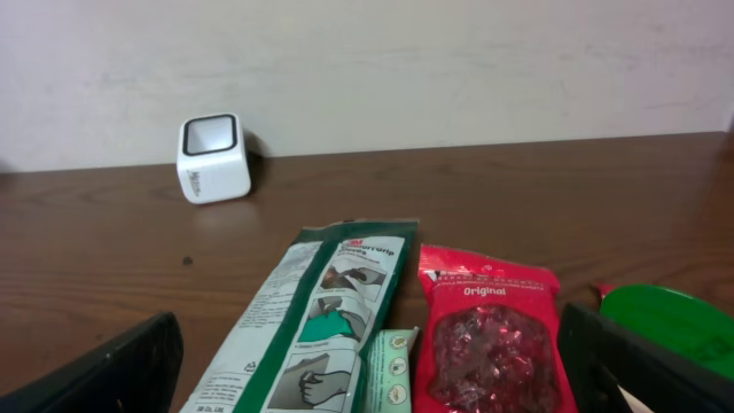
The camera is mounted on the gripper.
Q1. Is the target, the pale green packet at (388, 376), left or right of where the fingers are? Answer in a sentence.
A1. With respect to the fingers, the pale green packet at (388, 376) is located on the right.

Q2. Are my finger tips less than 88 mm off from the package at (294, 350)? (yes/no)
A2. no

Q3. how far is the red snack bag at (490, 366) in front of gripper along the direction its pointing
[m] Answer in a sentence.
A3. In the pointing direction, the distance still to close between the jaws and the red snack bag at (490, 366) is 0.100 m.

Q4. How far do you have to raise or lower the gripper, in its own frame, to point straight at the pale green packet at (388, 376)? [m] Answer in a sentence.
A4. The TCP, moving up or down in the gripper's own frame to center on the pale green packet at (388, 376), needs to go 0.127 m down.

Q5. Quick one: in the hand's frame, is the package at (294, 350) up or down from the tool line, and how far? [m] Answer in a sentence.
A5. For the arm to point straight at the package at (294, 350), its up/down shift in the gripper's frame is 0.123 m down.

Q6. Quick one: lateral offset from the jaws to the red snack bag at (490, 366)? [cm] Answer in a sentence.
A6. The left/right displacement of the red snack bag at (490, 366) relative to the tool tip is 8.0 cm right.

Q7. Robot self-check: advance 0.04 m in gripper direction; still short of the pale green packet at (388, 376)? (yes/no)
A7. yes

